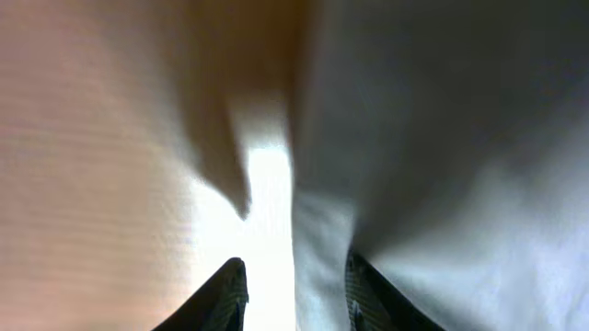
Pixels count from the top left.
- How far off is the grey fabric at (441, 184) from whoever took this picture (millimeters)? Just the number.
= 106
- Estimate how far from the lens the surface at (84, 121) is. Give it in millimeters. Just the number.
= 84
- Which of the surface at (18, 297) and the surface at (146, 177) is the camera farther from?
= surface at (18, 297)
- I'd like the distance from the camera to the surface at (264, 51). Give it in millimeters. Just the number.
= 78
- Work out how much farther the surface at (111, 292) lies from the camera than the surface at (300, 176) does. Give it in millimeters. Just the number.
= 23
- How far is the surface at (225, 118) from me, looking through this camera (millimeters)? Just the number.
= 86
